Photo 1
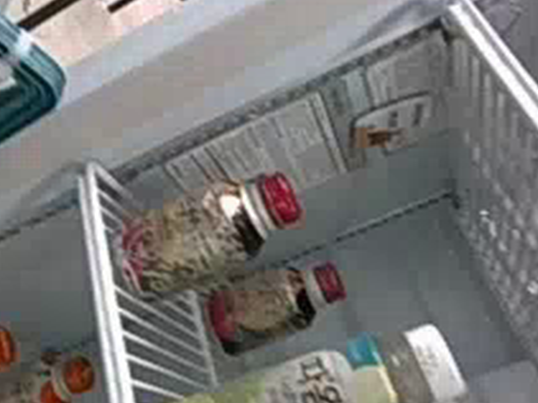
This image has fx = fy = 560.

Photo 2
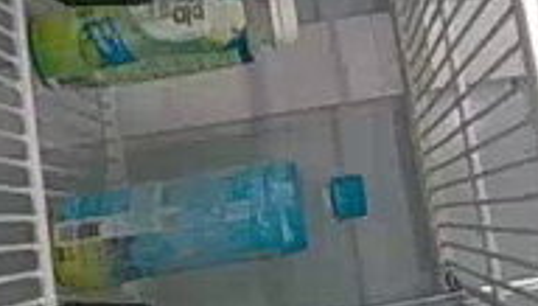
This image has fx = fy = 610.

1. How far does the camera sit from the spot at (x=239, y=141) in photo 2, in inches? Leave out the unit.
23.0
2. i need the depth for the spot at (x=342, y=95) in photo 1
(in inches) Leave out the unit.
18.1
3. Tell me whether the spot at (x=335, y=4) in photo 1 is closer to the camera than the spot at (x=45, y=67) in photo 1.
no
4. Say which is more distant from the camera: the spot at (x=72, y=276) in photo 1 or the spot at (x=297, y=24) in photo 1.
spot at (x=72, y=276) in photo 1
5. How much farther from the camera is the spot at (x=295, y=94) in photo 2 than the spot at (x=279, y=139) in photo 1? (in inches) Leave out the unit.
3.9
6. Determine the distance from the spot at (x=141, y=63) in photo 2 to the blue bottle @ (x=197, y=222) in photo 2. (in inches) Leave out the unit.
4.7
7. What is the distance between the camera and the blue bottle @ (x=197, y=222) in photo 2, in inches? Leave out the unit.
15.6
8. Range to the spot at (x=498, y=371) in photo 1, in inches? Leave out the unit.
23.0
